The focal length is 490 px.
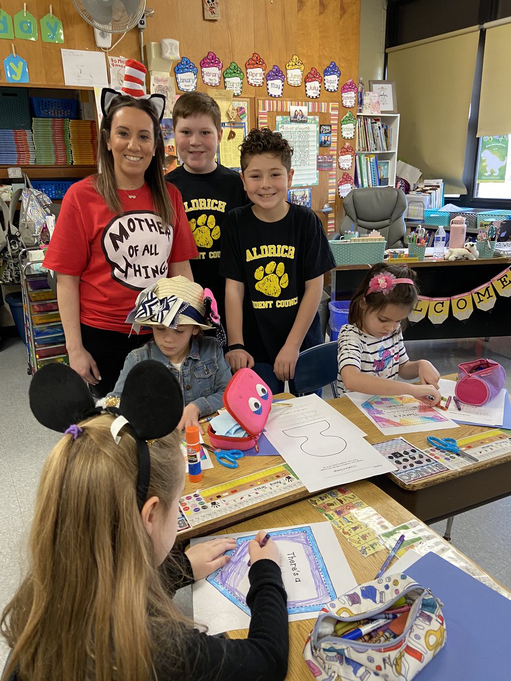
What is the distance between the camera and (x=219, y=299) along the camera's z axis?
2.01 metres

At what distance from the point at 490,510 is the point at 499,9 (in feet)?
17.4

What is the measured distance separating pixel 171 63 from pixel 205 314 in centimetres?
305

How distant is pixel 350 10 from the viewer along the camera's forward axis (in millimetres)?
4520

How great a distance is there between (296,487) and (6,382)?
9.86 ft

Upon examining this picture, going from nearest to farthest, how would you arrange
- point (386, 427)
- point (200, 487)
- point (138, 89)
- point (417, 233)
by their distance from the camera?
point (200, 487)
point (386, 427)
point (138, 89)
point (417, 233)

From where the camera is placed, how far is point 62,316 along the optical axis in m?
1.66

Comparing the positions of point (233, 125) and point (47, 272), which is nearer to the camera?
point (47, 272)

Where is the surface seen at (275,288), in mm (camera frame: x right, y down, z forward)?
(75, -194, 1821)

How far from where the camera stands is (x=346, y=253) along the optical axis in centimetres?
329

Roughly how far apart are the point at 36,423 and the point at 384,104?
4.87 m

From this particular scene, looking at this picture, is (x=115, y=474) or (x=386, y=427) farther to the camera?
(x=386, y=427)

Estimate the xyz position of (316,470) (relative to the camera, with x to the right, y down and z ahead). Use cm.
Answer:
(14, 31, 116)

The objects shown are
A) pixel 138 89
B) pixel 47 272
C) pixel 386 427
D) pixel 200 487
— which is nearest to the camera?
pixel 200 487

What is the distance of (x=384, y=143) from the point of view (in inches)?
215

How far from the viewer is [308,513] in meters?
1.05

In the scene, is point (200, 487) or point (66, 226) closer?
point (200, 487)

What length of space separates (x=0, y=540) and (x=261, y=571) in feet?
5.09

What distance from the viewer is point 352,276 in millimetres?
3357

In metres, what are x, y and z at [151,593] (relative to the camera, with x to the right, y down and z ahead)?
(-0.14, 0.35, 0.68)

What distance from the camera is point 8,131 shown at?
3734mm

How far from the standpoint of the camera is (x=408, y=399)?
1558 millimetres

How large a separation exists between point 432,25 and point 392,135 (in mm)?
1441
